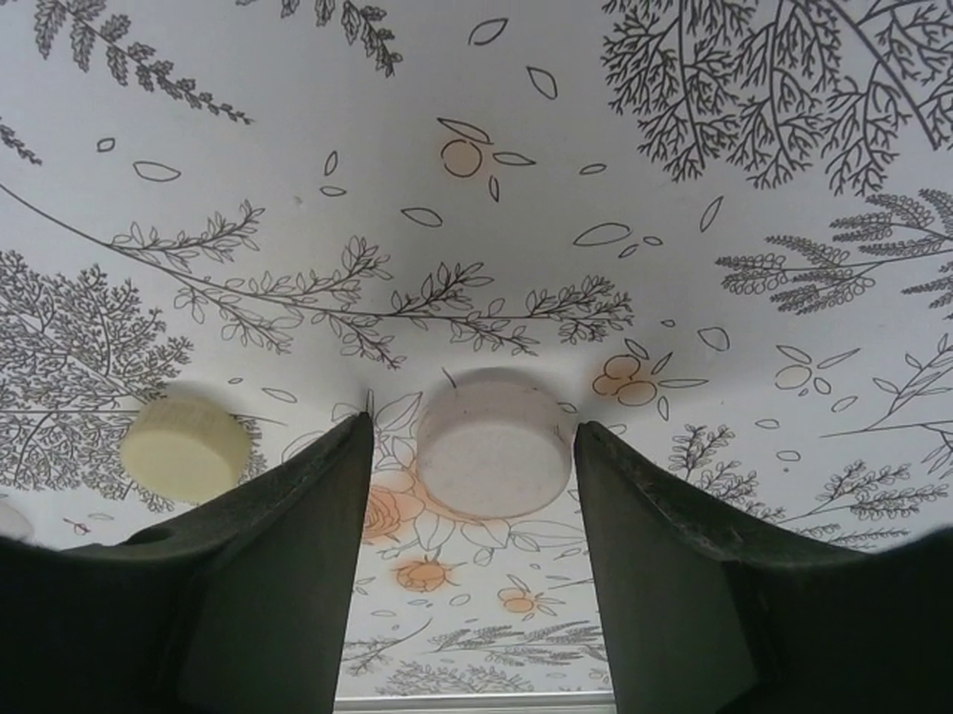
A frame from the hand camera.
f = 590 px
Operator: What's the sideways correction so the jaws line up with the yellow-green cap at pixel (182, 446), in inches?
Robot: 2.9 in left
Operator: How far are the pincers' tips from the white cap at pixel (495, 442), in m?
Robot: 0.012 m
